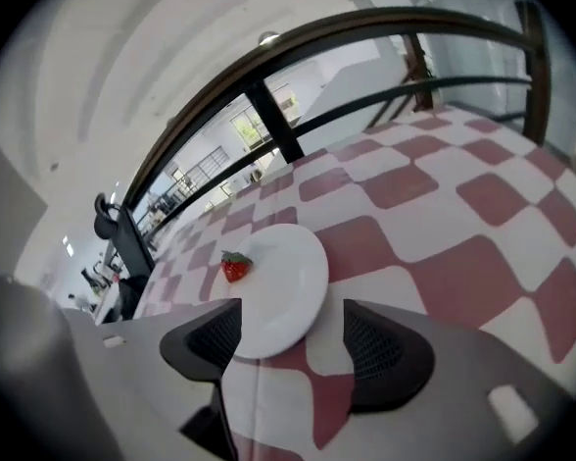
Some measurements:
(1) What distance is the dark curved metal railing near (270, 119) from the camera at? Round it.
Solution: 33 centimeters
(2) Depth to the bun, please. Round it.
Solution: I'd need a view that shows the bun, and this one doesn't.
